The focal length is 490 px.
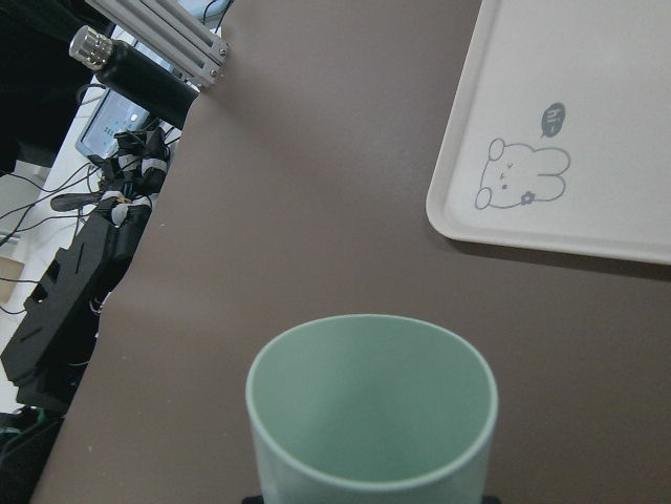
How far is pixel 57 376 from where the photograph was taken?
0.63m

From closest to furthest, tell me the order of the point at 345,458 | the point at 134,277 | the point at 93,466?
the point at 345,458 < the point at 93,466 < the point at 134,277

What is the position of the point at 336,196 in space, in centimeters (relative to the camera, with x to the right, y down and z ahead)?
(0.0, -5.5, 46.6)

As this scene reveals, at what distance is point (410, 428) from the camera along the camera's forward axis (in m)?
0.16

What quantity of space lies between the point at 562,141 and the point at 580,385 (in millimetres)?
172

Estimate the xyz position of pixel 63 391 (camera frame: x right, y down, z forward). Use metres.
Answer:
(-0.354, 0.177, 0.631)

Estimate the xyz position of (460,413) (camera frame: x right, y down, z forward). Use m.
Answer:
(0.038, 0.048, 0.147)

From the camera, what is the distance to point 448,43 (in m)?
0.45

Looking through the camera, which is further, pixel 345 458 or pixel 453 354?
pixel 345 458

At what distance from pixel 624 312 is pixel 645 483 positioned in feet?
0.31

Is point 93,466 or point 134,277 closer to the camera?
point 93,466

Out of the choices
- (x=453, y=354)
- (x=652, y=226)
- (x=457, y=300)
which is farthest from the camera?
(x=457, y=300)

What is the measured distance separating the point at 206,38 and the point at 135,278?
0.32 m

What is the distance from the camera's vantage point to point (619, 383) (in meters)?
0.29

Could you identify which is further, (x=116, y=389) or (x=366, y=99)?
(x=116, y=389)

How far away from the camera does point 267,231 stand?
0.50m

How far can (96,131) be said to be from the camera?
40.58 inches

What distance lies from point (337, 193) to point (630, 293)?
25.9 centimetres

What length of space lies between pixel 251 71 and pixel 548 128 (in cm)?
39.4

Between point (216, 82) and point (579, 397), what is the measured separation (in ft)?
1.87

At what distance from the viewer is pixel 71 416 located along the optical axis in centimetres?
59.6

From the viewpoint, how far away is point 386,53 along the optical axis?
49.0 cm

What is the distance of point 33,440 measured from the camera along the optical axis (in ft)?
1.92
